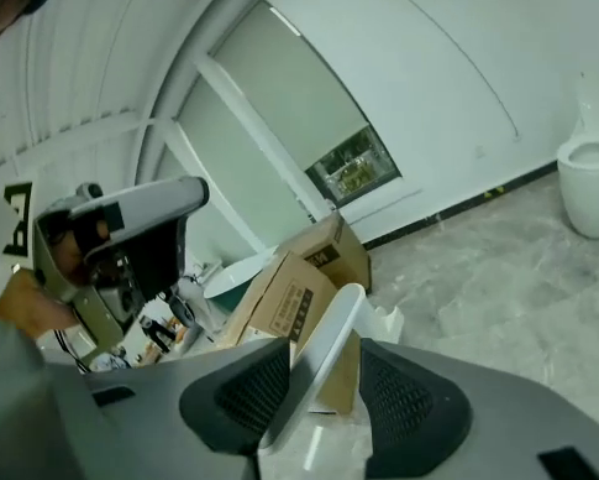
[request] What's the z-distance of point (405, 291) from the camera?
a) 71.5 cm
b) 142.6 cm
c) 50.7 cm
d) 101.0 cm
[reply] d) 101.0 cm
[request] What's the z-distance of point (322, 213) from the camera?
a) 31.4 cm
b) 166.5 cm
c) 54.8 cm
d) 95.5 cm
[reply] b) 166.5 cm
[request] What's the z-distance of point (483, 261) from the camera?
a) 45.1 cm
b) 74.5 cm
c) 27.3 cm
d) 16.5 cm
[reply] b) 74.5 cm
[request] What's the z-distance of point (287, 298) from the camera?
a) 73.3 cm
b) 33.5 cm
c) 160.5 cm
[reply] a) 73.3 cm
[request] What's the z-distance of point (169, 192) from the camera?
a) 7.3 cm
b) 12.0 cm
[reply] b) 12.0 cm
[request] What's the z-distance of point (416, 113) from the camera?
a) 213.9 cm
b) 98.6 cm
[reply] b) 98.6 cm
